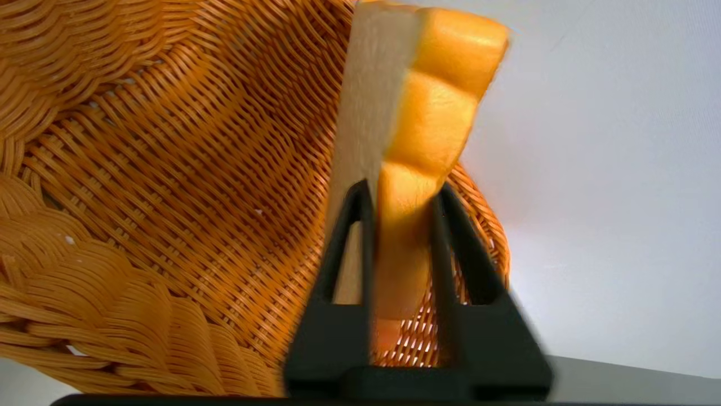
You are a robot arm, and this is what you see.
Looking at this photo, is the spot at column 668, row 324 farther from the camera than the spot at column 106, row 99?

Yes.

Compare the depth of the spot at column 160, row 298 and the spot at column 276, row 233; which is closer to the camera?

The spot at column 160, row 298.

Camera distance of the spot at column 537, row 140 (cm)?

22.1 centimeters.

